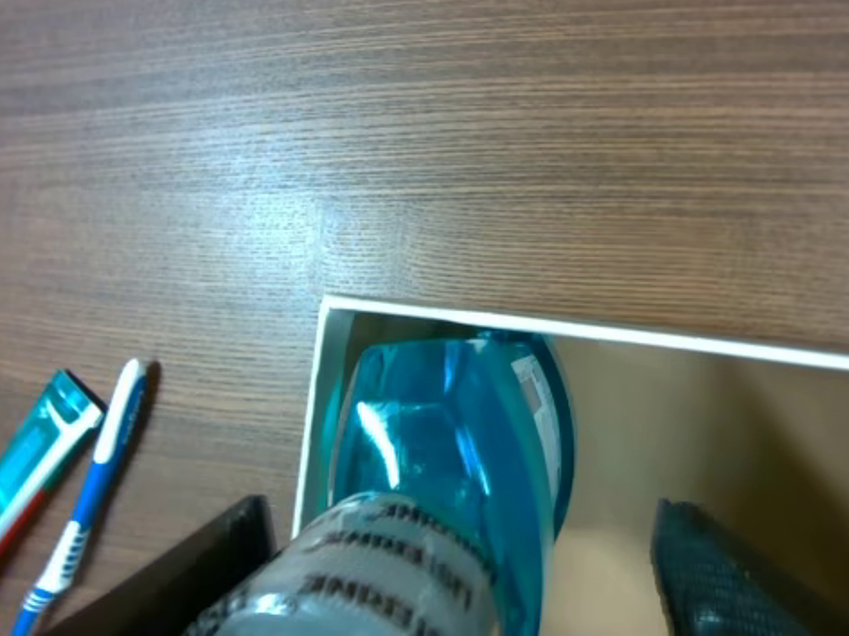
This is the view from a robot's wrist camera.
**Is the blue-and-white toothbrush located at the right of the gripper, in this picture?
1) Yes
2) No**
2)

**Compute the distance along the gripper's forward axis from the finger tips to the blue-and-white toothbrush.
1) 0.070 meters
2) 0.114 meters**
2)

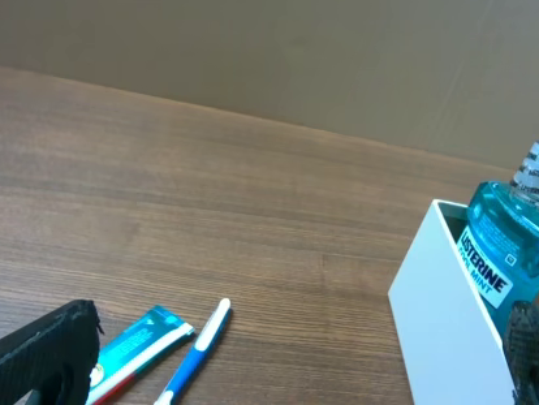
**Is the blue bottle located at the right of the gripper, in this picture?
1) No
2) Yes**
2)

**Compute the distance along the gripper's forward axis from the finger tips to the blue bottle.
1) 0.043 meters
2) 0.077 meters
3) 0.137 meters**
3)

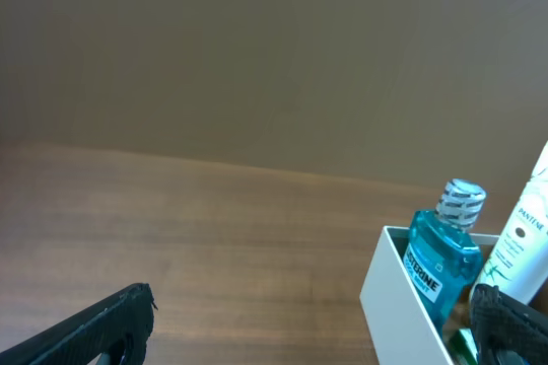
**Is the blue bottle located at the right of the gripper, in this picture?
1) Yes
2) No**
1)

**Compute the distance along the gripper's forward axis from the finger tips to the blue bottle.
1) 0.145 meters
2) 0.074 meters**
1)

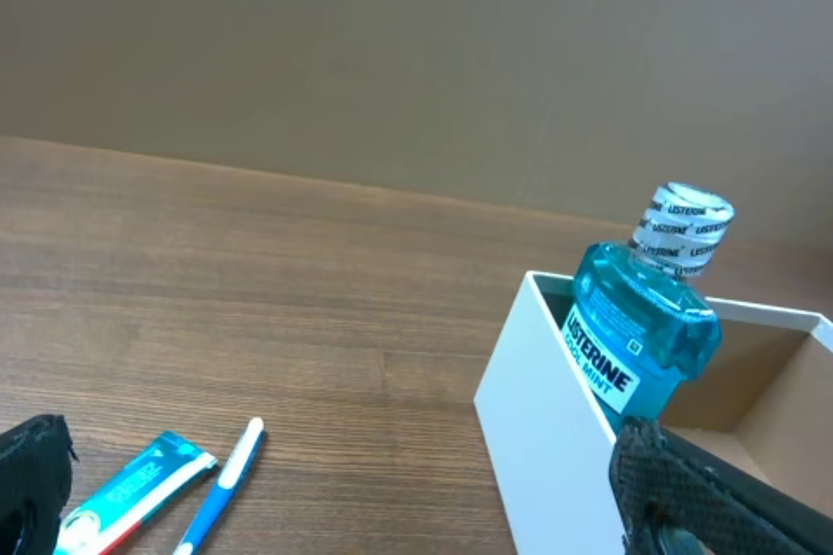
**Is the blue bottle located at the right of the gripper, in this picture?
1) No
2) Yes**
2)

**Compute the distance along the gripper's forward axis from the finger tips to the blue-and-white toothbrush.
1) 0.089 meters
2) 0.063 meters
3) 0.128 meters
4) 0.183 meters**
3)

